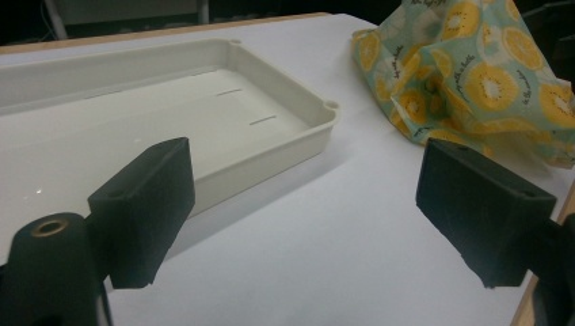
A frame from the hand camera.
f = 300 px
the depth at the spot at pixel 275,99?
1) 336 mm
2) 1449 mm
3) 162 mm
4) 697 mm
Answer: 1
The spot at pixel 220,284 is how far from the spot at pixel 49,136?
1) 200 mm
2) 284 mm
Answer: 1
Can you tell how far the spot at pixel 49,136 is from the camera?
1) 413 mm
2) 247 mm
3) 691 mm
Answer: 2
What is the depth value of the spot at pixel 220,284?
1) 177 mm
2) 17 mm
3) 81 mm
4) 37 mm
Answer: 1
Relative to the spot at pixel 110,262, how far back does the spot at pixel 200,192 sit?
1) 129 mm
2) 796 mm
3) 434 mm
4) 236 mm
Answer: 1
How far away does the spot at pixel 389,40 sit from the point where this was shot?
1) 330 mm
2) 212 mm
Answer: 1
